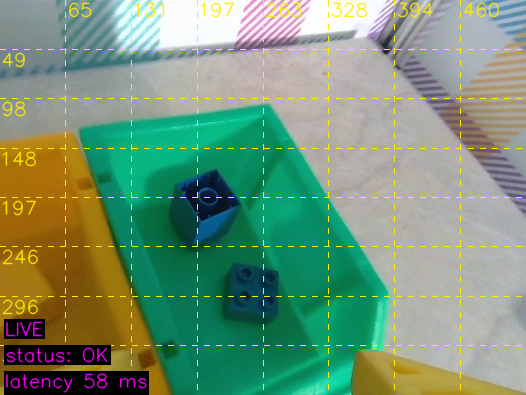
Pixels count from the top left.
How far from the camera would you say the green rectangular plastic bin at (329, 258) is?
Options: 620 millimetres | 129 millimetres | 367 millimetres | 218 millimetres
218 millimetres
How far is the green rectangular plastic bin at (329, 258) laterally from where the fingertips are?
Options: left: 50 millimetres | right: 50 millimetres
right: 50 millimetres
